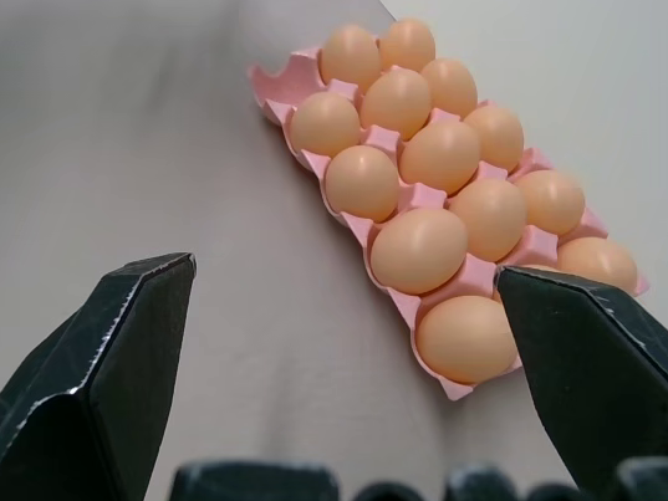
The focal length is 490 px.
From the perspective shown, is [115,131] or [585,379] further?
[115,131]

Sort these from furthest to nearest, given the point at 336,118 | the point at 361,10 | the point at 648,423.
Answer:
the point at 361,10 > the point at 336,118 > the point at 648,423

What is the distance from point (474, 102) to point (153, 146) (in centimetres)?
19.9

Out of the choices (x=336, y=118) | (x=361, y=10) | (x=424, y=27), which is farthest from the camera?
(x=361, y=10)

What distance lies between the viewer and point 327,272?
0.268 meters

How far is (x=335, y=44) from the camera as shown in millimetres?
312

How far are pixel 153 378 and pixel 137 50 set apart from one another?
0.324 m

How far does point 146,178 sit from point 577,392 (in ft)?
0.839

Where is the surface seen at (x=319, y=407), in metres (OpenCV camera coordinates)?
(-0.007, 0.071, 0.224)

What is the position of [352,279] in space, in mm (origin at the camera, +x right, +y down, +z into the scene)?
(10, 15, 269)

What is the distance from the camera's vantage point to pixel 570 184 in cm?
26.7

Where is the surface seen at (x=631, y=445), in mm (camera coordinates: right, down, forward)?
(39, 26, 66)

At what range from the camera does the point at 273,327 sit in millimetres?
242

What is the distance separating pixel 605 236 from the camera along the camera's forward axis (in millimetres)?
271

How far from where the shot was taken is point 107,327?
6.3 centimetres

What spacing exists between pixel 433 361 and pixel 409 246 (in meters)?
0.052

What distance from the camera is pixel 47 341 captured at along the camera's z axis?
6.1cm

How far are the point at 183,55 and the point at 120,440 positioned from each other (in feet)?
1.088

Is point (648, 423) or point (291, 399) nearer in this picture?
point (648, 423)

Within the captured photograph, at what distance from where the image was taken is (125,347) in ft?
0.209

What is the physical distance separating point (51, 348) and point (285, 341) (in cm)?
18.3

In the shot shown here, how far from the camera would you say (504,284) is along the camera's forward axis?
0.101 metres

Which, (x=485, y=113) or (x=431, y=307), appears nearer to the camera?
(x=431, y=307)
